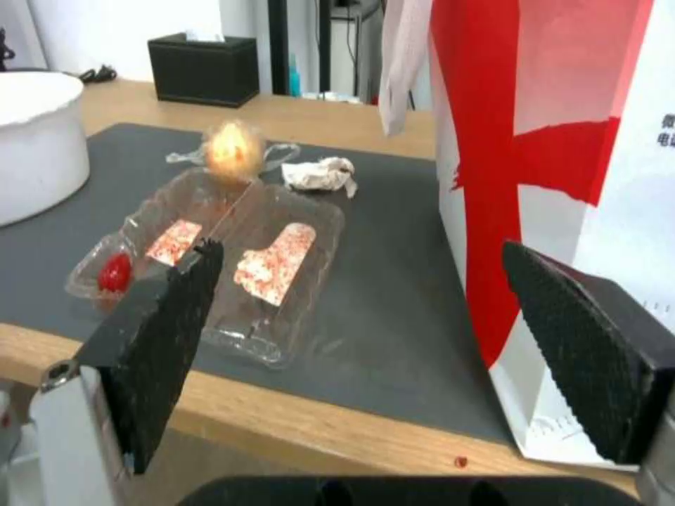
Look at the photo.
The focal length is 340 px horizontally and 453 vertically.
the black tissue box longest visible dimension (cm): 23
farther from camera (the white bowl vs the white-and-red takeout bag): white bowl
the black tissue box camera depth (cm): 74
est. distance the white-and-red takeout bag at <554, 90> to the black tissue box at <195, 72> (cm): 74
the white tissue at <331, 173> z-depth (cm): 47
